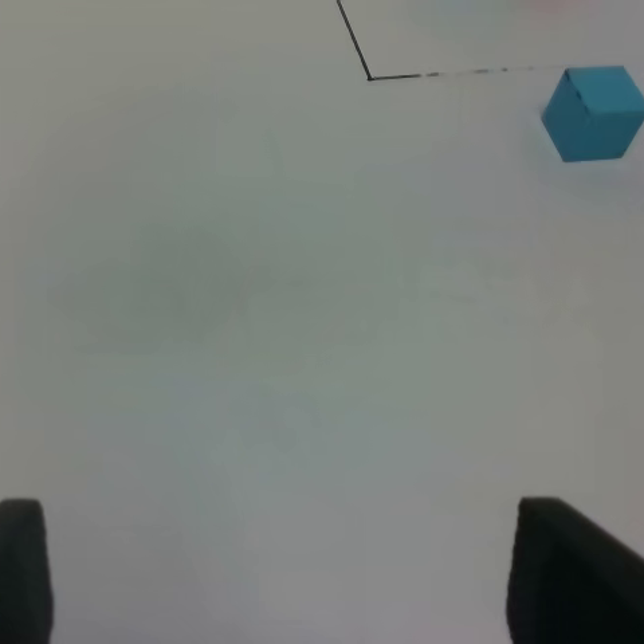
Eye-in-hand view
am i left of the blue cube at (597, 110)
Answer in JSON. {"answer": true}
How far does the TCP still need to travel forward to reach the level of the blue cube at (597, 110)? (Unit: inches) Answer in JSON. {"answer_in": 13.7}
